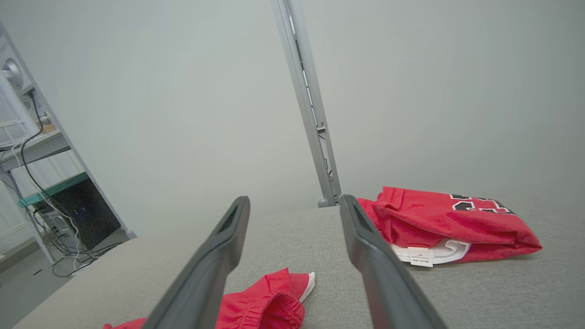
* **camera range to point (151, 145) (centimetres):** 80.2
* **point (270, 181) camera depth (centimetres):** 77.7
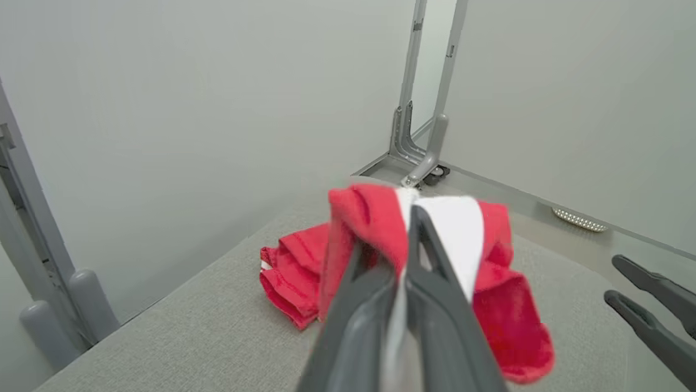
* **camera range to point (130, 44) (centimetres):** 56.4
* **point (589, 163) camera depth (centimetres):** 108.9
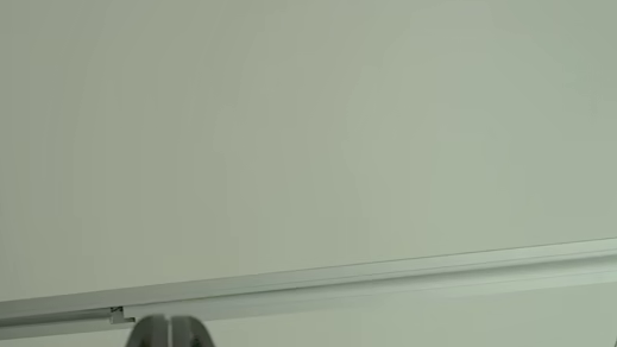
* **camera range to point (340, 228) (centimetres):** 64.6
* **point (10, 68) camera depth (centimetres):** 49.5
